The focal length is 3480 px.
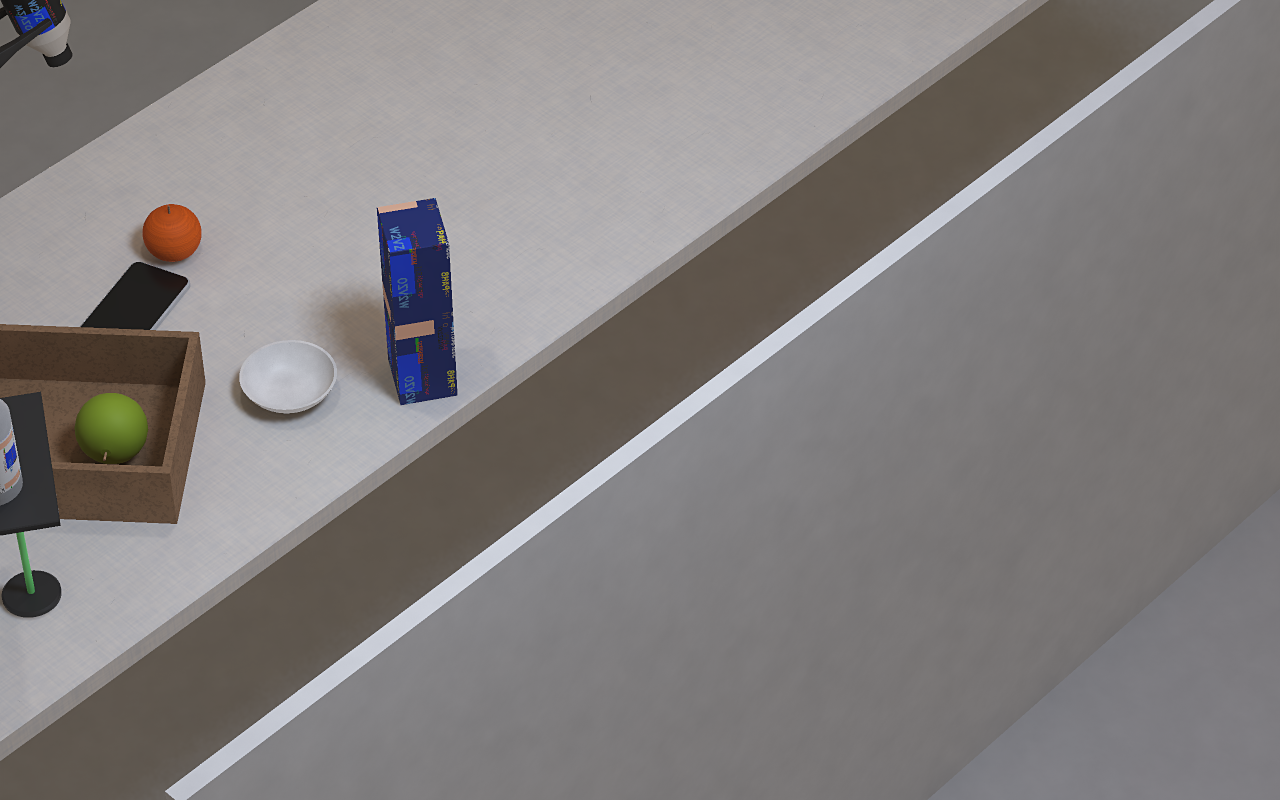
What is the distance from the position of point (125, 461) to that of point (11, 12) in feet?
1.793

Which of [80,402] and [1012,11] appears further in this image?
[1012,11]

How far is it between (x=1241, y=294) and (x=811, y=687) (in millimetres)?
759

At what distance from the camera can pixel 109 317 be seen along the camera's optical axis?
3.706 meters

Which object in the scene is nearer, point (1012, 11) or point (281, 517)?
point (281, 517)

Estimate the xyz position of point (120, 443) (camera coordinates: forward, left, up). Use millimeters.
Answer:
(3520, 526, -44)

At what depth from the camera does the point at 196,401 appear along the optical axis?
3598mm

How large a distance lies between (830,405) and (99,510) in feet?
2.439

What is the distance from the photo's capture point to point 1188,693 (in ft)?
14.124

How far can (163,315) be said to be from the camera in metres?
3.710

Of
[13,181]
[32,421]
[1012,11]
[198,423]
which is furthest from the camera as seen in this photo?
[13,181]

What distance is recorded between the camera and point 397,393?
3.636 metres

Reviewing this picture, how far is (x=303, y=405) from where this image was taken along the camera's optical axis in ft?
11.772

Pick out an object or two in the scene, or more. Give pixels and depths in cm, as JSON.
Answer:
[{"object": "bowl", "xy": [288, 376], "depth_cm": 365.1}, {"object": "box", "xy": [417, 300], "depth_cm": 352.4}]

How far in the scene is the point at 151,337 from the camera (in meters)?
3.593

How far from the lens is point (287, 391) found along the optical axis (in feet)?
11.927

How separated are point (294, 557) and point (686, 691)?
1036 millimetres

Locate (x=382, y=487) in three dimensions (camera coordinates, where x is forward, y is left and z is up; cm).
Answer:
(454.7, 33.7, -11.4)
